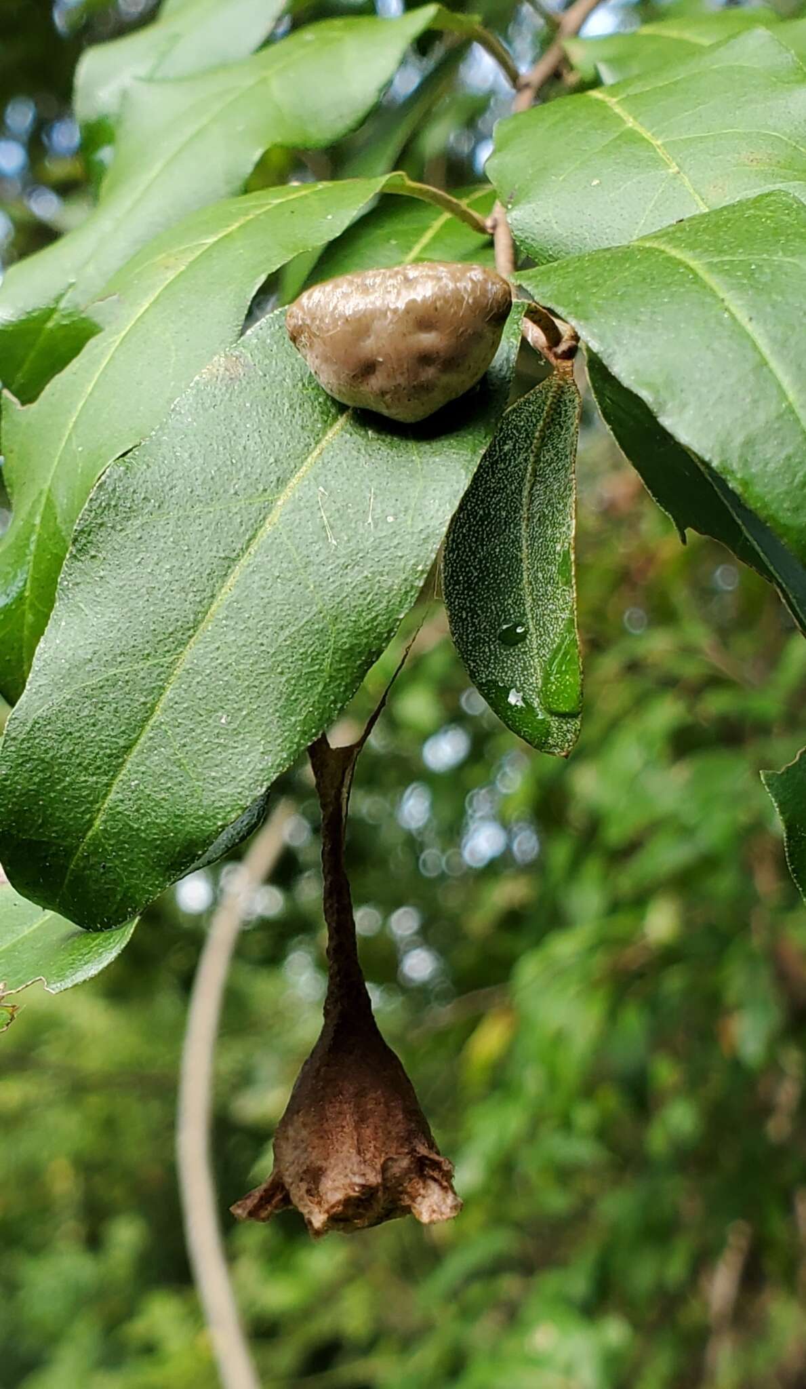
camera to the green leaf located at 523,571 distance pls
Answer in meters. About 0.115 m from the camera.
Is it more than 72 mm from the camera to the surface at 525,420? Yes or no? Yes.
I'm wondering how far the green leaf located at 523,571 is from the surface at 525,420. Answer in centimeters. Somewhere around 1.0 cm.
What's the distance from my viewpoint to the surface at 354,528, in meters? Looks like 0.108 m.
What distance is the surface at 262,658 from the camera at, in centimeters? 10.6 cm or so.
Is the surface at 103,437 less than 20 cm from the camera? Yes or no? Yes.
